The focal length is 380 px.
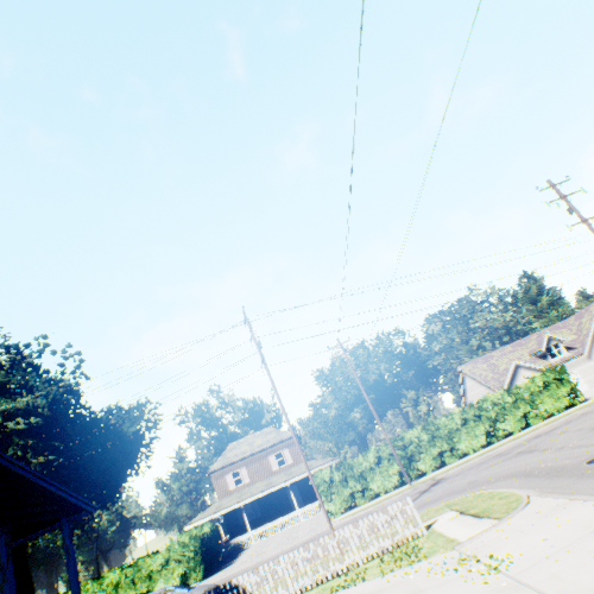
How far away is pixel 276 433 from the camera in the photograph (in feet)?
140

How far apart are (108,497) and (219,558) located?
30894mm

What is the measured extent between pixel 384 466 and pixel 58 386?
147 ft

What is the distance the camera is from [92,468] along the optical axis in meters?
51.3

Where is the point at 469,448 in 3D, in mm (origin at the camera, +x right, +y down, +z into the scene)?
(13020, 11645, 28480)

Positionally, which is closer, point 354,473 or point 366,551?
point 366,551

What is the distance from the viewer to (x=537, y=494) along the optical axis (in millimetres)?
11959

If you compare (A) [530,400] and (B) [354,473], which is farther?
(A) [530,400]

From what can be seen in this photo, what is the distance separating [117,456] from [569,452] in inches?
2251

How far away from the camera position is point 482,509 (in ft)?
41.6

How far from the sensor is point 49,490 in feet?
32.4

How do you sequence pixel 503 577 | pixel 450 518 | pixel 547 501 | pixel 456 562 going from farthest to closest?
pixel 450 518
pixel 547 501
pixel 456 562
pixel 503 577

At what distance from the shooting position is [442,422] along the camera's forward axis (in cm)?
2990

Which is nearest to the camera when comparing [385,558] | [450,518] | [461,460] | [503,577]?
[503,577]

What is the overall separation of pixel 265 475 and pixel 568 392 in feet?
95.0

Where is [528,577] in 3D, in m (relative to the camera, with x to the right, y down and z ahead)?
(4.44, 5.45, 7.11)

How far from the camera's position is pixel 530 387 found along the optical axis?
100 feet

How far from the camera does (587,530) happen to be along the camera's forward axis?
788cm

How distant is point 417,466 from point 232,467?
68.5 feet

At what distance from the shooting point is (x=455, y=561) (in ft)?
30.6

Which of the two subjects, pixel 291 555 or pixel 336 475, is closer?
pixel 291 555

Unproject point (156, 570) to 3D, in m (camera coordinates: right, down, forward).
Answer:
(-10.06, 19.63, 25.46)

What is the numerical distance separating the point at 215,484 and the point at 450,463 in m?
24.4
